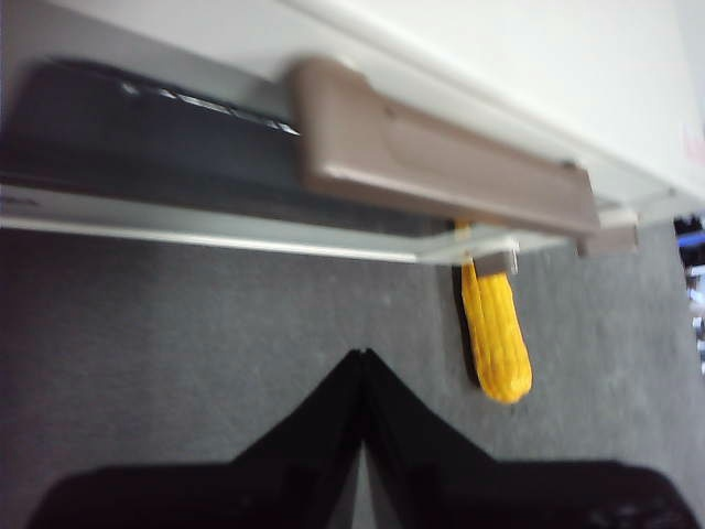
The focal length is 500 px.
- Please report the distance between the fingertips and the yellow corn cob. Tell me briefly.
- The yellow corn cob is 30.8 cm away.
